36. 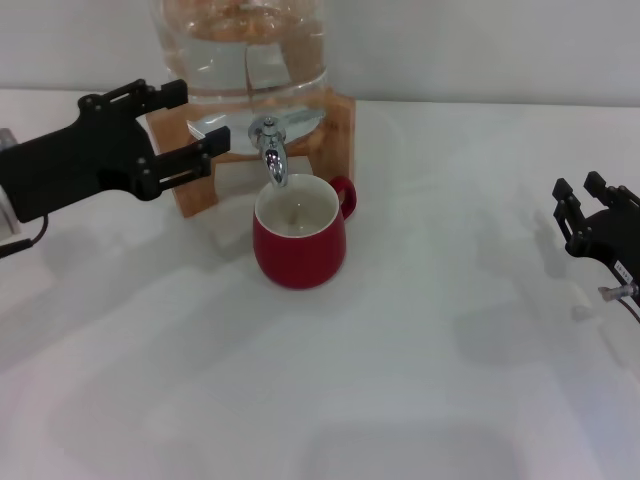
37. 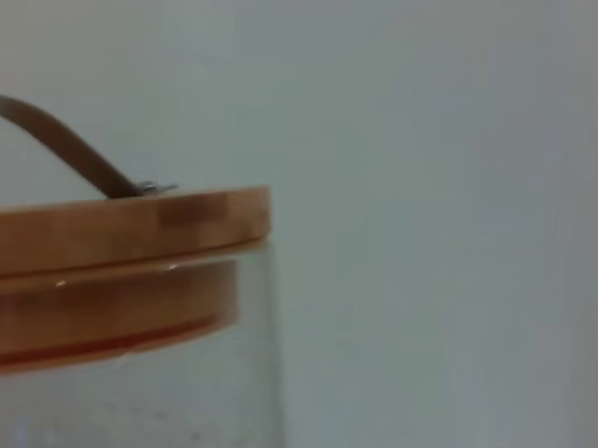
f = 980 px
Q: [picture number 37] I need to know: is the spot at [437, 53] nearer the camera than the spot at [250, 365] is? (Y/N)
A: N
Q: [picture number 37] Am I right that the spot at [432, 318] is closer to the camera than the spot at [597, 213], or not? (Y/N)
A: Y
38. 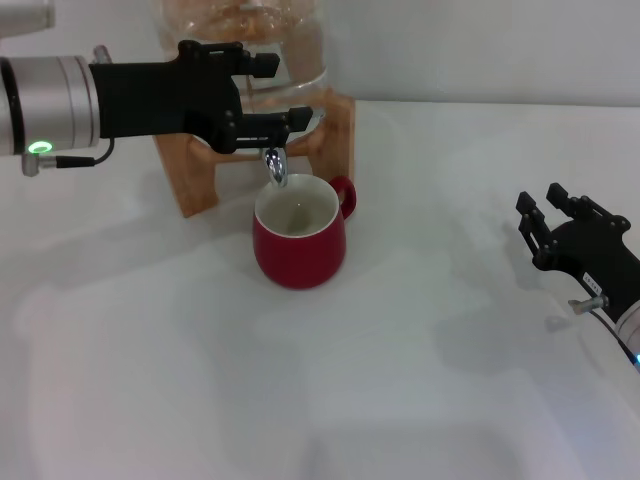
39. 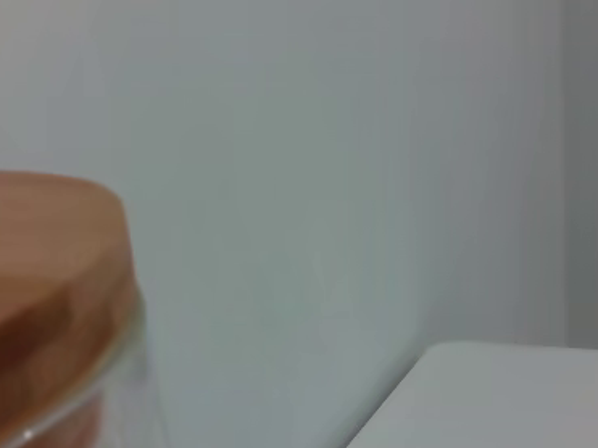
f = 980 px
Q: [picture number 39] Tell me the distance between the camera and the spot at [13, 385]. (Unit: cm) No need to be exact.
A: around 12 centimetres
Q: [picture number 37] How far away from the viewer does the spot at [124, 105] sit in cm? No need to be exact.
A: around 46 centimetres
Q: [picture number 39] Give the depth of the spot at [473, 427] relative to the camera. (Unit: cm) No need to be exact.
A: around 72 centimetres
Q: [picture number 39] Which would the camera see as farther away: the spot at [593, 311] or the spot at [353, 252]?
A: the spot at [593, 311]
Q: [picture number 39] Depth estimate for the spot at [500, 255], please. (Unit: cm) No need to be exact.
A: around 98 centimetres
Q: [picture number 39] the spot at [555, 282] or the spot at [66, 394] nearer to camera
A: the spot at [66, 394]
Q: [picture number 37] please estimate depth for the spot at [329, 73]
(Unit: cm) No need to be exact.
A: around 58 centimetres
